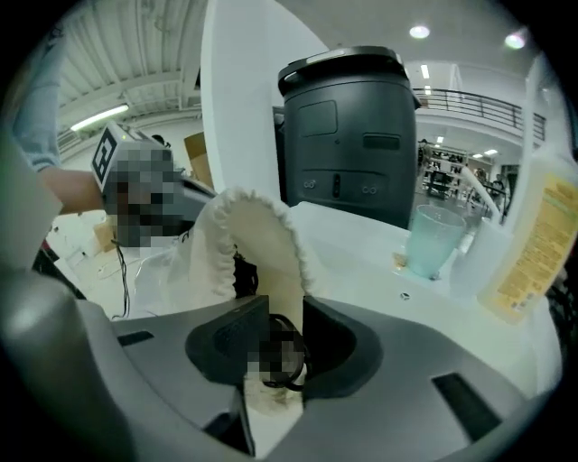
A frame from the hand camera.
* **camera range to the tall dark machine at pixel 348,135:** 0.38 m
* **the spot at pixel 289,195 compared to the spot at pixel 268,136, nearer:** the spot at pixel 268,136
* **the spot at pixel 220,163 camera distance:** 0.40 m
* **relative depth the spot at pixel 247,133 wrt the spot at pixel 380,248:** 0.19 m
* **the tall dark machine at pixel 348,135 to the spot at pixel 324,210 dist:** 0.28 m
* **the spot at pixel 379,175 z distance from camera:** 0.38 m
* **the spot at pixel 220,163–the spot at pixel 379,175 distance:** 0.53 m
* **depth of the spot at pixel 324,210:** 0.37 m
